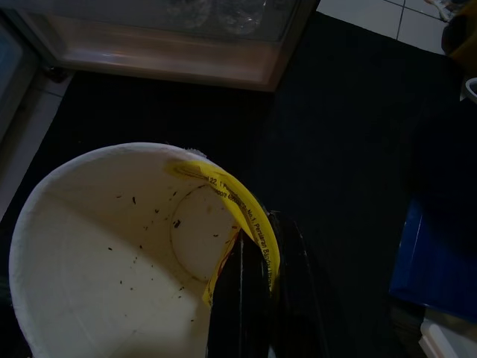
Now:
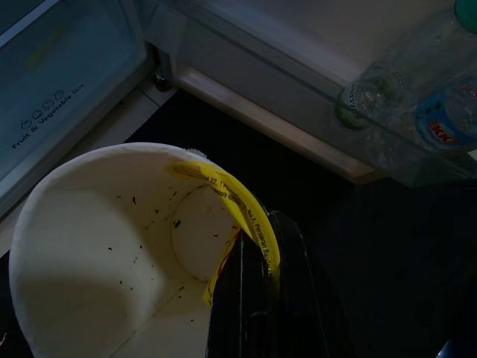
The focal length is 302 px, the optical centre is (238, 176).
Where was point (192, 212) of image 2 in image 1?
moved
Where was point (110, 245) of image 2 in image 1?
moved
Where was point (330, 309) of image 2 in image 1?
on the gripper
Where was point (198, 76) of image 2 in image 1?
[80, 50]
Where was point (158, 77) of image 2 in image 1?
[47, 68]
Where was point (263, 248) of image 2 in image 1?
on the gripper
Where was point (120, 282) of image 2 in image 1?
moved
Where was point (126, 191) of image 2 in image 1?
on the gripper
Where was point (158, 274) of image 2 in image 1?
moved
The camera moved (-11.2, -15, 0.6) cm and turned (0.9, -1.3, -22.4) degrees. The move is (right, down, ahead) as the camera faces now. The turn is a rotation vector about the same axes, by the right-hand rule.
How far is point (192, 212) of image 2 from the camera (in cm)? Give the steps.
Match in image 1: it moved, so can't triangulate
Estimated depth: about 14.9 cm
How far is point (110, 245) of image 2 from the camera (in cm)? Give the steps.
Match in image 1: it moved, so can't triangulate
Estimated depth: about 12.0 cm
